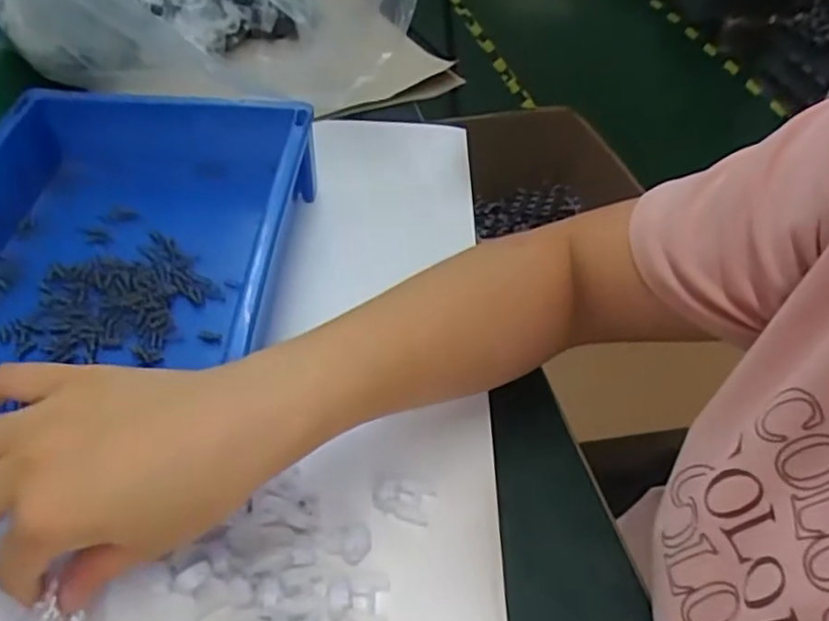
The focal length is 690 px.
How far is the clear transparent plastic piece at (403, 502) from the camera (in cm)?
36.3
